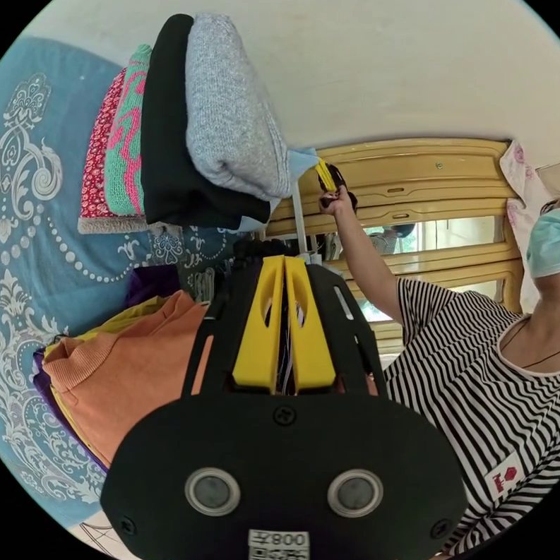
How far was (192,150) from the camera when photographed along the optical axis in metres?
0.182

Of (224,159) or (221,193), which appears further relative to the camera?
(221,193)

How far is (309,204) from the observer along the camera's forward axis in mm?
1004

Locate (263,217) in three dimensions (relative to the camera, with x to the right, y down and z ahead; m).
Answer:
(-0.038, -0.140, 0.426)

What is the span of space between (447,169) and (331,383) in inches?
48.43

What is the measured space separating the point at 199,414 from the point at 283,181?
0.356m

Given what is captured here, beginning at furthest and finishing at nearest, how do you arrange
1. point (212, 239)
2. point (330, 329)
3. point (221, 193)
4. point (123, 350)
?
1. point (212, 239)
2. point (221, 193)
3. point (123, 350)
4. point (330, 329)

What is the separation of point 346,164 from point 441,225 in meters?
0.622

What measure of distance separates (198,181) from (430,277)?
3.832 feet

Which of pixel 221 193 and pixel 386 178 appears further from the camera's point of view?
pixel 386 178

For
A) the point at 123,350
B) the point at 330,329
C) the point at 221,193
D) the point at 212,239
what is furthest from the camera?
the point at 212,239

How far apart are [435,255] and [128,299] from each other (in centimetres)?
128.6

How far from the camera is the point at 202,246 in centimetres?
58.6

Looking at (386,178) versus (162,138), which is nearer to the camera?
(162,138)

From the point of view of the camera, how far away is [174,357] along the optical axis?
205mm

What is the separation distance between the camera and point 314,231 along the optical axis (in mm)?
1037

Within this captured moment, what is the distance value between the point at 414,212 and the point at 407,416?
3.549 ft

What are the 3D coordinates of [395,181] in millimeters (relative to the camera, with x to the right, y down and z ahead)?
(590, -492, 820)

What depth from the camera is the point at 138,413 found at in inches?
5.89

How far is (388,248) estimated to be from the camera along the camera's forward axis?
983 mm

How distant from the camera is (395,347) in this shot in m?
1.100

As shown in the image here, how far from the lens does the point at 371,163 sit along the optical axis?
0.841 metres

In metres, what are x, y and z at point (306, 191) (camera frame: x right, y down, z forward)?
(0.144, -0.474, 0.990)
